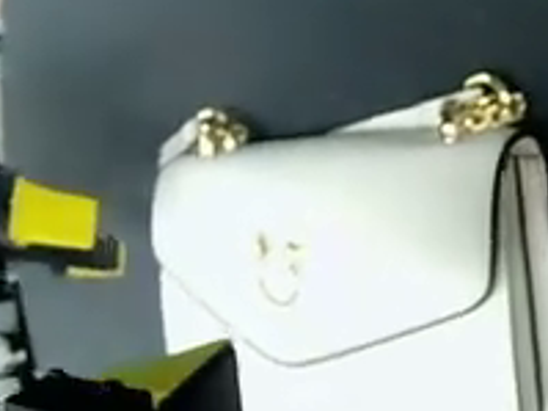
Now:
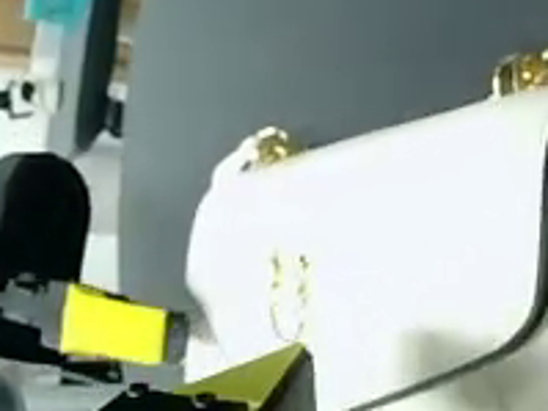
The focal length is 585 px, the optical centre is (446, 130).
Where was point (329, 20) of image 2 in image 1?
[253, 0]
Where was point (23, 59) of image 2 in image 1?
out of view
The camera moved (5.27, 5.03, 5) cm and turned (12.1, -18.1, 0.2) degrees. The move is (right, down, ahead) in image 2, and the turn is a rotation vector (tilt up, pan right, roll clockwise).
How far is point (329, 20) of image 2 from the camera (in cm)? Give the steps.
Match in image 1: (253, 0)
Lens distortion: too large to triangulate
Depth by eye ≈ 28.0 cm
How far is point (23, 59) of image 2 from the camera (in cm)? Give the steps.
Match in image 1: out of view, so can't triangulate
Depth by eye ≈ 238.9 cm
